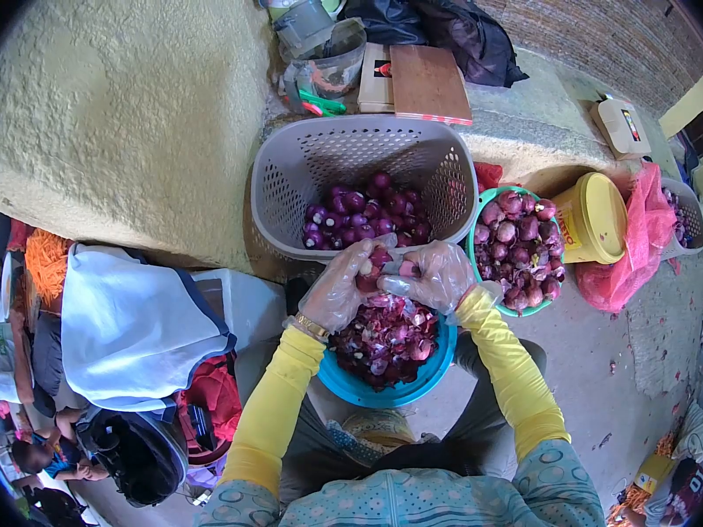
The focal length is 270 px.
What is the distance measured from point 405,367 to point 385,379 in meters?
0.066

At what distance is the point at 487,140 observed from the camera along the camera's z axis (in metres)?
0.578

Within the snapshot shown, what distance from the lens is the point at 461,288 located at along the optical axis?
0.348 m

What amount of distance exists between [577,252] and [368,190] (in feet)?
2.366

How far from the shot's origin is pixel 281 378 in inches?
12.85

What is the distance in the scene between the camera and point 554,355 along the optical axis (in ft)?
2.572

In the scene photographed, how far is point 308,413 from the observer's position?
40.0 cm

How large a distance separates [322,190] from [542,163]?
700mm

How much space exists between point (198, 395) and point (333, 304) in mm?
370

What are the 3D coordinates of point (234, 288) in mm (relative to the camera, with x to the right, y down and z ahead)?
(-238, 50, 516)

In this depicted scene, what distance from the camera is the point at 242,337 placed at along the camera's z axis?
511 millimetres

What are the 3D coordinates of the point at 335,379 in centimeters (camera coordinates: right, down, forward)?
(-4.6, 31.4, 69.2)

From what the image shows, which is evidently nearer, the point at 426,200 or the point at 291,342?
the point at 291,342

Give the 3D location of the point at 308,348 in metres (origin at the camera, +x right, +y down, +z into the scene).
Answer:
(-0.057, 0.112, 0.343)

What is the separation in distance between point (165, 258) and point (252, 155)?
31.0 cm

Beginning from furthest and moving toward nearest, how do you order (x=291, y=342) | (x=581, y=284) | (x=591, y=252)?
(x=581, y=284), (x=591, y=252), (x=291, y=342)

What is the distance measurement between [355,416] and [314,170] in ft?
2.428

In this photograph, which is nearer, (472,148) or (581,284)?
(472,148)

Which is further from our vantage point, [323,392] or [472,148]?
[323,392]

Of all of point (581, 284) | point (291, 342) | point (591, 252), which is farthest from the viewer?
point (581, 284)

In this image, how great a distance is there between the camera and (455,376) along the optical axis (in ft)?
2.659

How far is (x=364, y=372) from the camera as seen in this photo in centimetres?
74.4

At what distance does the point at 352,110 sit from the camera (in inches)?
23.82
